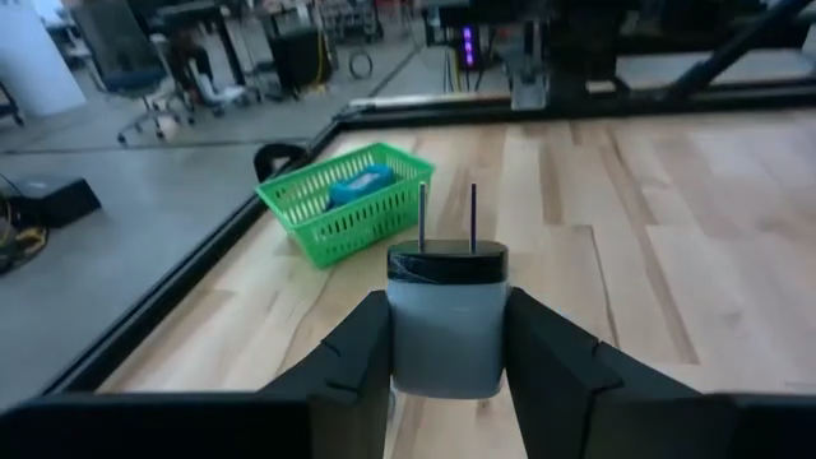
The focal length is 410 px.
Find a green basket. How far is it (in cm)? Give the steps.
Pixel: (338, 231)
Edge pixels: (285, 229), (427, 162)
Apparent size = sqrt((427 - 285)**2 + (229 - 162)**2) = 157 px
Actual size ~ 15.0 cm
Distance from the camera = focal length * actual size / apparent size = 410 * 15.0 / 157 = 39.2 cm
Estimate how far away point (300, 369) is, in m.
0.065
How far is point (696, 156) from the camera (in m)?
0.456
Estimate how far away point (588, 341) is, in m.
0.075
